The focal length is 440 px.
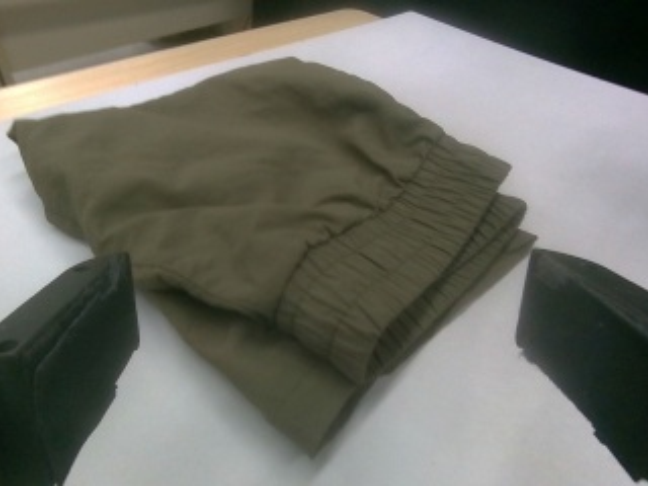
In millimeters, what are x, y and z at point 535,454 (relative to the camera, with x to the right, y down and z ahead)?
(87, 88, 189)

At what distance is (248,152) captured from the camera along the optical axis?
0.914 feet

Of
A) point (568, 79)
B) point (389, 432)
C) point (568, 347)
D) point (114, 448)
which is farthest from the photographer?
point (568, 79)

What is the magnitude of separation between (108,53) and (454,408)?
165.1 centimetres

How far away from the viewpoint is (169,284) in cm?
19.2

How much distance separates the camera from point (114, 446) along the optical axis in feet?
0.539

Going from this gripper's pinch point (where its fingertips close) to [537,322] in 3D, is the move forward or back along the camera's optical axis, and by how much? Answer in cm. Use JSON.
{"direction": "back", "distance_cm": 2.0}

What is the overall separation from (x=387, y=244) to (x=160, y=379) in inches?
4.86

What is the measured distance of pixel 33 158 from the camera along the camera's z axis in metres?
0.233

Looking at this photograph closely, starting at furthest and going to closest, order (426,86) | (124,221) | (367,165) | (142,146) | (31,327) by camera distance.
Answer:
(426,86) → (367,165) → (142,146) → (124,221) → (31,327)

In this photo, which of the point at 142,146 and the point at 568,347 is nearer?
the point at 568,347

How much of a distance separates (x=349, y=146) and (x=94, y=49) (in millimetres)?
1422

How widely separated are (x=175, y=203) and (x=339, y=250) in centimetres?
9.5

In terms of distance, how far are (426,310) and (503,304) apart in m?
0.055

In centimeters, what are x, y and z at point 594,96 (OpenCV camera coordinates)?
(26.6, -14.6, 45.9)

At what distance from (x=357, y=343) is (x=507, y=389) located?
0.087 m

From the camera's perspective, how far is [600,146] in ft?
1.268

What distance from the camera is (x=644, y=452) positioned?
72 mm

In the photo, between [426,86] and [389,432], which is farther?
[426,86]

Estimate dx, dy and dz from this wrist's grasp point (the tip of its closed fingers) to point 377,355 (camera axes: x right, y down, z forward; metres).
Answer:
(0.024, 0.041, 0.079)

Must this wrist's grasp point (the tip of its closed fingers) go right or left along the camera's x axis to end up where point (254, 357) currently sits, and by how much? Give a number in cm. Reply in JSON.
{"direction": "left", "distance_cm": 2.8}

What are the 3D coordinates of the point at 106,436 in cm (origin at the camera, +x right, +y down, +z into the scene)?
(-8.6, 7.7, 16.6)

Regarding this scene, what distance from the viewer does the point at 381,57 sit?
469 mm

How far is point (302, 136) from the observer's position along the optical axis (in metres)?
0.315

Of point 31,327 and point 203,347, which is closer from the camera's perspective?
point 31,327

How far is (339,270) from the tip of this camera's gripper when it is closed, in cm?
7.6

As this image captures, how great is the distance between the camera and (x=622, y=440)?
0.248 ft
